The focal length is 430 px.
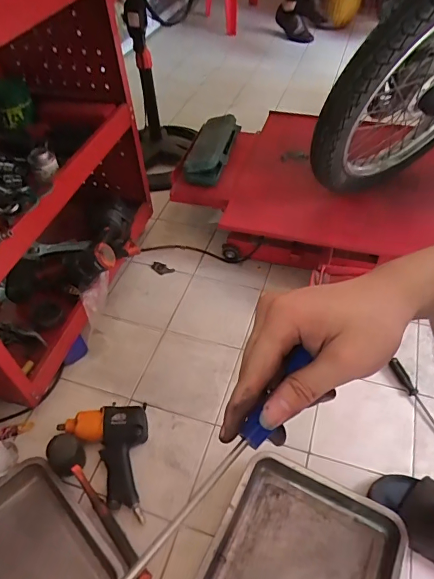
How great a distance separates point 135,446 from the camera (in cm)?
87.4

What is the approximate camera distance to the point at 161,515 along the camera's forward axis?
82.0 centimetres

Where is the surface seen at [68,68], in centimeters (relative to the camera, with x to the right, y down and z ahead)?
(-36.6, -54.4, 105.7)

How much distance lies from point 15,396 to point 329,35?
2.378 meters

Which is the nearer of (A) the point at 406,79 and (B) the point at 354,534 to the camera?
(B) the point at 354,534

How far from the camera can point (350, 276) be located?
1.022 m

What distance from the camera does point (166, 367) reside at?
1.026m

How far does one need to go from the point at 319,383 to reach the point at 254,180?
965 millimetres

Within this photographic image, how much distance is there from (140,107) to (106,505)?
1.297 metres

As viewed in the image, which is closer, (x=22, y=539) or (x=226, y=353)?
(x=22, y=539)

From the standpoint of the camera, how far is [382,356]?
265mm

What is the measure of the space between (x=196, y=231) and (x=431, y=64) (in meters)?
0.762

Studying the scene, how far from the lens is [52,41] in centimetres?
101.6

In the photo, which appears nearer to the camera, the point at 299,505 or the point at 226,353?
the point at 299,505

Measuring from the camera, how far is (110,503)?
2.684 ft

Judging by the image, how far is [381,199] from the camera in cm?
112.0

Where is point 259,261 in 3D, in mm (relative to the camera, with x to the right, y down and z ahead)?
(123, -80, 1235)

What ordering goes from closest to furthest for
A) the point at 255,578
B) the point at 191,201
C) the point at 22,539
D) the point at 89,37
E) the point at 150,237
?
the point at 255,578
the point at 22,539
the point at 89,37
the point at 191,201
the point at 150,237

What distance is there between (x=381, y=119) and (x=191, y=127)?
0.870 meters

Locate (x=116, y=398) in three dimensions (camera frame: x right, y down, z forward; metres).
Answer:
(-0.231, 0.251, 0.985)

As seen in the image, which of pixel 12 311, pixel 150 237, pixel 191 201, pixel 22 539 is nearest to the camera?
pixel 22 539

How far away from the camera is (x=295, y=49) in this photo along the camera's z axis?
243.8 cm

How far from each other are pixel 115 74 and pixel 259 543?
1.060m
